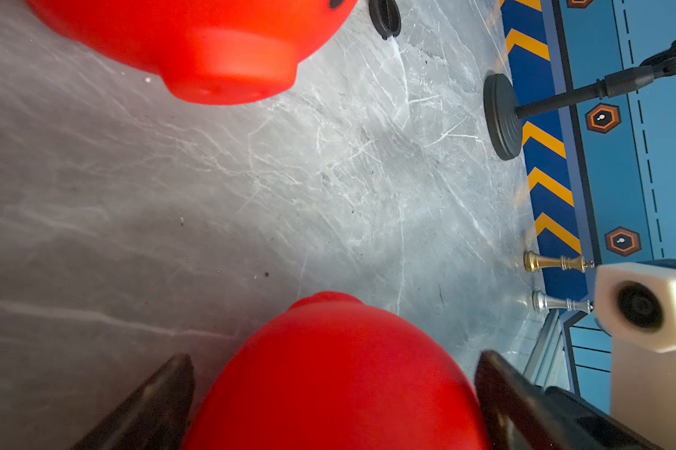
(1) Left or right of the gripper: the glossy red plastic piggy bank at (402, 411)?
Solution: Right!
